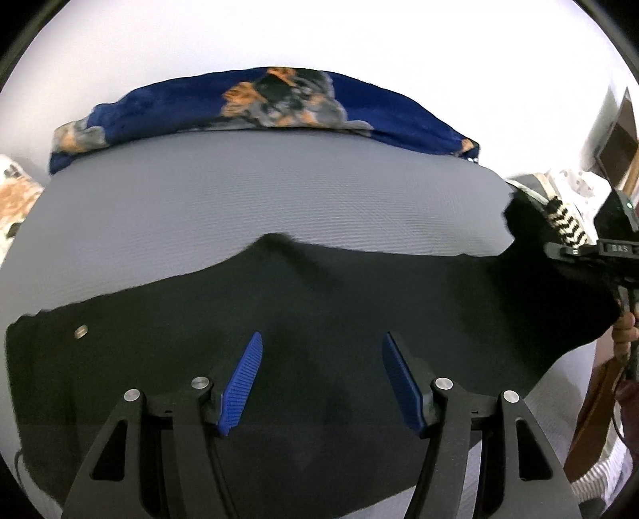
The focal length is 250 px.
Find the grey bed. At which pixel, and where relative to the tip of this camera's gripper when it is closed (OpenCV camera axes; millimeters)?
[240, 200], offset (-93, -116, 139)

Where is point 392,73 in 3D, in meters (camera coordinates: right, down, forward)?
(0.162, -0.441, 0.406)

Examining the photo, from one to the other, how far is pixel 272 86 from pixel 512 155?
0.83 meters

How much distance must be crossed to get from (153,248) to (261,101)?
0.31m

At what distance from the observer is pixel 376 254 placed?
249 mm

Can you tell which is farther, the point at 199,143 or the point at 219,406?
the point at 199,143

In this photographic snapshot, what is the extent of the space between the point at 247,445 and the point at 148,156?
41.8 cm

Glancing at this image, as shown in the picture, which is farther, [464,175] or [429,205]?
[464,175]

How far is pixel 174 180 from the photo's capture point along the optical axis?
272 millimetres

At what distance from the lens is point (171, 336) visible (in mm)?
155

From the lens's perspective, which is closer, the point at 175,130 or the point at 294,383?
the point at 294,383

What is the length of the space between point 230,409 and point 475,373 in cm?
21.0

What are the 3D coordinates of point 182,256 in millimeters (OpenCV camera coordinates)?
(-132, -12, 210)

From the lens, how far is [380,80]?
1.370ft

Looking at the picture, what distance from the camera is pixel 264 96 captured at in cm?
34.1

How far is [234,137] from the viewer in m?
0.36

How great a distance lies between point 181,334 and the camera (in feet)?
0.52

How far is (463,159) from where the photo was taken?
0.54 metres
